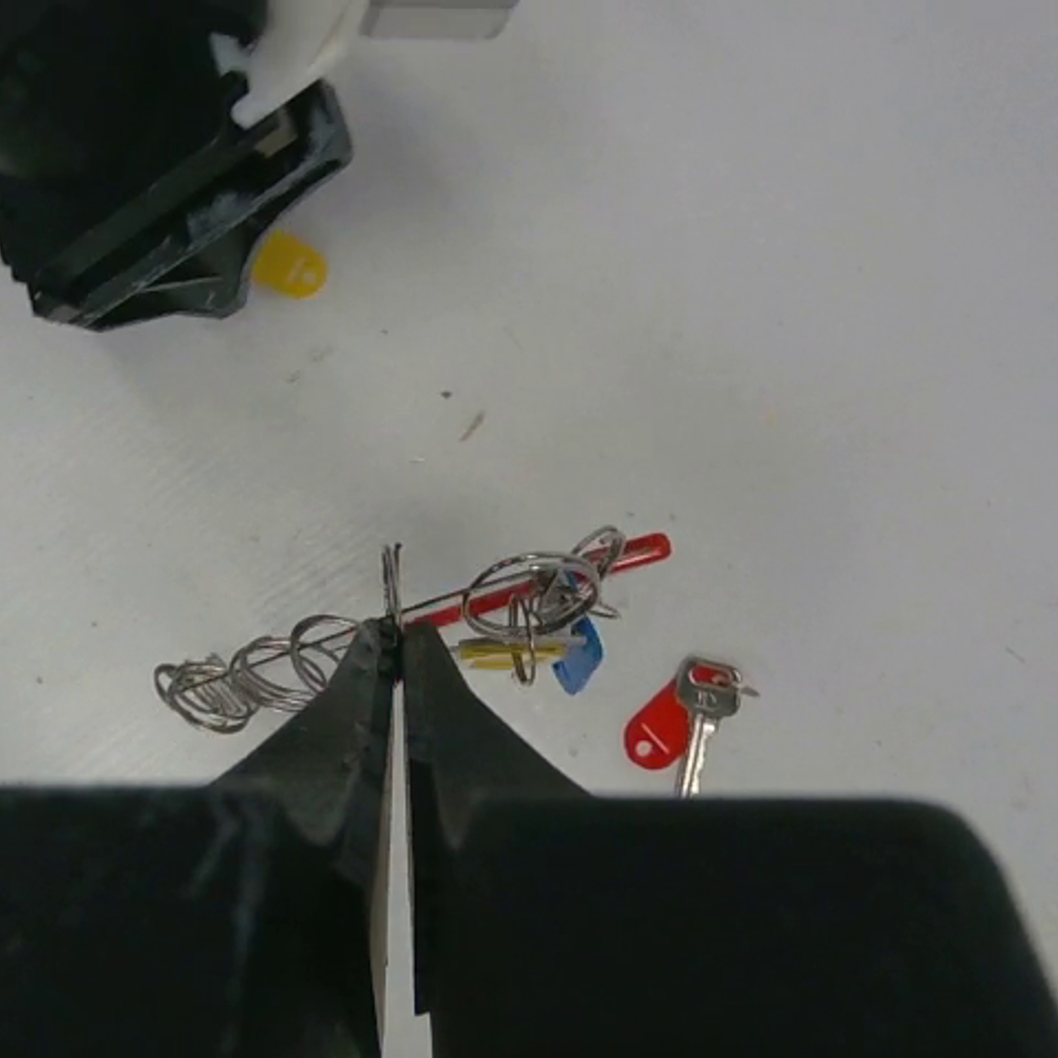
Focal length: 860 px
<question>Does the red tag at pixel [657, 732] measure wider than 1.4 centimeters across? (yes/no)</question>
<answer>yes</answer>
<question>Please compute the straight-line distance between the yellow-tagged key at pixel [289, 265] and the blue tag at pixel [578, 662]. (in cm)</question>
<answer>~19.4 centimeters</answer>
